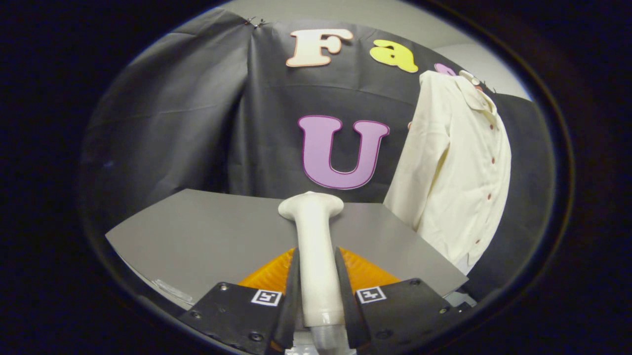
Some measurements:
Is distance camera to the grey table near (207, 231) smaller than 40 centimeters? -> Yep
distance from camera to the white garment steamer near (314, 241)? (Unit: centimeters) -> Approx. 15.2 centimeters
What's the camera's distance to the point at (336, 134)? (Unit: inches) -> Approx. 21.7 inches
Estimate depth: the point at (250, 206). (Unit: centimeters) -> Approx. 29.6 centimeters
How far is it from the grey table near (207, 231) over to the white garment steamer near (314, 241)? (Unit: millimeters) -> Approx. 160 millimeters
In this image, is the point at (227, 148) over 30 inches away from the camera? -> Nope
